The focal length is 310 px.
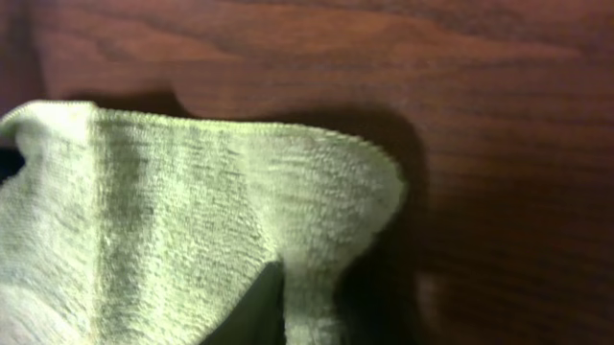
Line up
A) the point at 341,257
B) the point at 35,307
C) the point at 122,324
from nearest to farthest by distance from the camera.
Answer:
the point at 341,257 < the point at 122,324 < the point at 35,307

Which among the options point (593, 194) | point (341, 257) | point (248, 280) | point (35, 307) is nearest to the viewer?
point (593, 194)

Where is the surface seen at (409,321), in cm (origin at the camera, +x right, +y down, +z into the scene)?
(3.1, 4.4, 9.1)

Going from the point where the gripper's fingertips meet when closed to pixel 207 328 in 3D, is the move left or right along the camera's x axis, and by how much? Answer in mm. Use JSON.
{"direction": "left", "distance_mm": 40}

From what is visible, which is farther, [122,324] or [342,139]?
[122,324]

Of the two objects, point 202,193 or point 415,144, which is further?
point 202,193

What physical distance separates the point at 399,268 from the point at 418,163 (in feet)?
0.104

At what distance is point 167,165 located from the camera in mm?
136

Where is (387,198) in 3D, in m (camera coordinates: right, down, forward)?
(0.024, 0.008, 0.090)

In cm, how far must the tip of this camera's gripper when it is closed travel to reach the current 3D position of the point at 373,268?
2.2

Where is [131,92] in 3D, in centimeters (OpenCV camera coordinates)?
(-8.8, -4.0, 15.8)

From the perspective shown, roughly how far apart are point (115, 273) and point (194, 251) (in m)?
0.055

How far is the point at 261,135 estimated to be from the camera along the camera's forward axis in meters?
0.111

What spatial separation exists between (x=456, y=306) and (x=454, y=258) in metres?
0.013

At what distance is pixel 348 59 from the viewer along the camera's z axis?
10.1 cm

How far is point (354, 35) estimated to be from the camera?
10.0 centimetres

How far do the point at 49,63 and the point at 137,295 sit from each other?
167 millimetres

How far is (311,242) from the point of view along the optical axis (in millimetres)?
98

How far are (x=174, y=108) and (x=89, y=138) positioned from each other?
4.2 cm

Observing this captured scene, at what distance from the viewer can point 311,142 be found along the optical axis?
0.325ft

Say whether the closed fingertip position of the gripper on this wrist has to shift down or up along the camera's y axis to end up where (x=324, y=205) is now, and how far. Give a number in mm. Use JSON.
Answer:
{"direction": "up", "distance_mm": 24}

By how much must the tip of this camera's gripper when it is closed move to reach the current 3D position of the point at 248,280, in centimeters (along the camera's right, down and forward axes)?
(-2.1, 0.7, 2.3)

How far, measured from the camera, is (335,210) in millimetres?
94

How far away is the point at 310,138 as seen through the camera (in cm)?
10.0

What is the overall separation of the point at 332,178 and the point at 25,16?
0.269m

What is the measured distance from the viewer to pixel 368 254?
0.317ft
